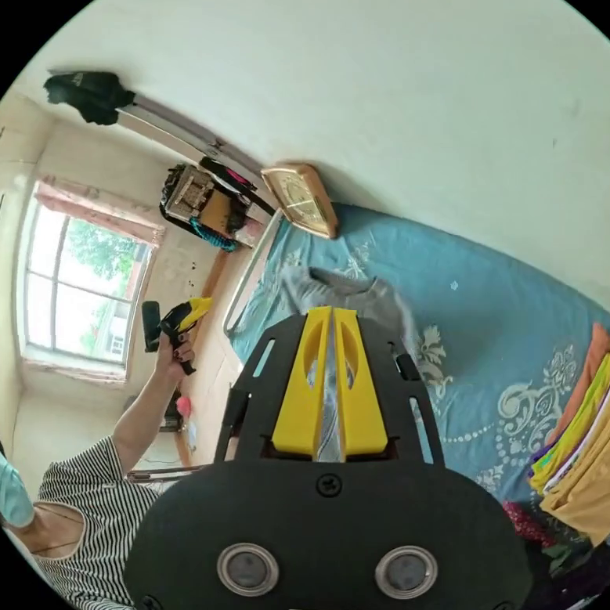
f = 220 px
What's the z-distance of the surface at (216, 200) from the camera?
~2586 millimeters

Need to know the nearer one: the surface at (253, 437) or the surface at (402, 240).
The surface at (253, 437)

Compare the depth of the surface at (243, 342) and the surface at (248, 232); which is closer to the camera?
The surface at (243, 342)

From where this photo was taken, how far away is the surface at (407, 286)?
~789 millimeters

